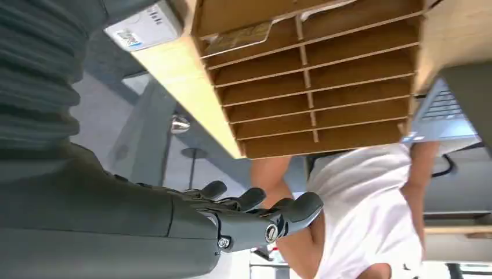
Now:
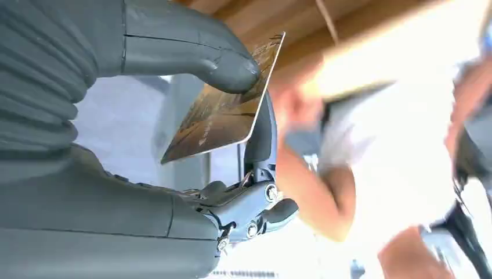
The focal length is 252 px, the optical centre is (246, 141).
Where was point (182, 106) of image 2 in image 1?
[150, 123]
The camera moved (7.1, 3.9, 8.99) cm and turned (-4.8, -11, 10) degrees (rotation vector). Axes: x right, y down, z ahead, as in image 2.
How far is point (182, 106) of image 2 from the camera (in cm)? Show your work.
Same point in image 1: (150, 123)
Lens distortion: small
Corrected for the turn = (150, 123) rotated by (4.8, 11, -10) degrees = (198, 115)
Parallax in x = 198 - 182 = 16 px
Pixels from centre = 198 - 246 = -48 px
Depth = (focal length · move right - pixels from centre · move ahead) / parallax = (252 · 7.1 - (-48) · 8.99) / 16 = (1789.2 - (-431.52)) / 16 = 2220.72 / 16 = 138.8 cm
